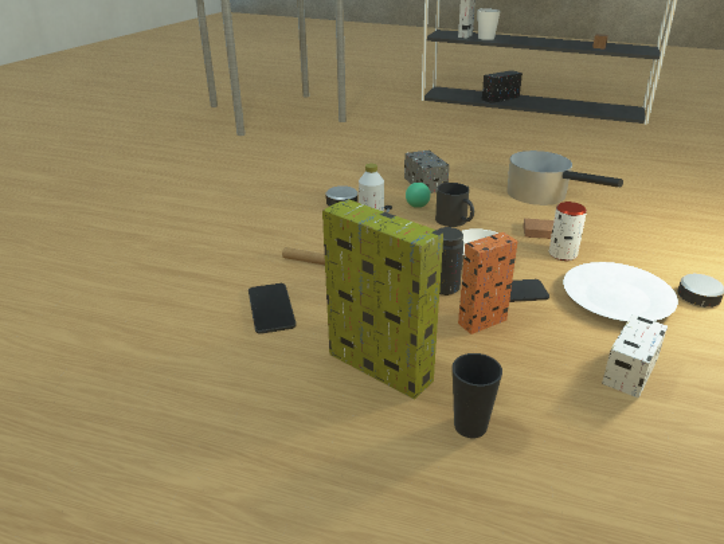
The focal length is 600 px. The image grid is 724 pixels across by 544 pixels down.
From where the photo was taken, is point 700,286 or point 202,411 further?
point 700,286

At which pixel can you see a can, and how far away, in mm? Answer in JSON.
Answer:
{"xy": [567, 230], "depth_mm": 1293}

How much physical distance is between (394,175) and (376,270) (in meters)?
0.937

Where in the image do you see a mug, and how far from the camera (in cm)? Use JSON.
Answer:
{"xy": [453, 204], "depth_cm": 145.6}

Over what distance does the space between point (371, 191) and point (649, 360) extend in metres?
0.790

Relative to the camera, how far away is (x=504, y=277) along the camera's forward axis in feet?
3.538

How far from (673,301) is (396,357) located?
0.610 meters

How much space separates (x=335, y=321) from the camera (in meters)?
1.012

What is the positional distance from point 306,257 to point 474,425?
598mm

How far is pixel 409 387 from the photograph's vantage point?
956mm

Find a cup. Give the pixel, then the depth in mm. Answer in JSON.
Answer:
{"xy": [474, 396], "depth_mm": 833}

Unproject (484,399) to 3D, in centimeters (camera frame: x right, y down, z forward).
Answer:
(17.4, 18.1, 83.6)

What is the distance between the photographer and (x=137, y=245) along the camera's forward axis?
1.420m

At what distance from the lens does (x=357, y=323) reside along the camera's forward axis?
0.974 metres

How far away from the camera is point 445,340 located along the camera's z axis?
1092 mm

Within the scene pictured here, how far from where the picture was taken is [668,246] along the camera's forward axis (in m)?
1.391

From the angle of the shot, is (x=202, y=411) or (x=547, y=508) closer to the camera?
(x=547, y=508)

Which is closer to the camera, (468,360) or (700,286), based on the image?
(468,360)

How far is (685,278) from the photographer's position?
1199 millimetres

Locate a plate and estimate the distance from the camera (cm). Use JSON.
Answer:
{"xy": [619, 292], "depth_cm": 121.5}

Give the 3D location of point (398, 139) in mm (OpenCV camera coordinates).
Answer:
(127, -460, 2067)
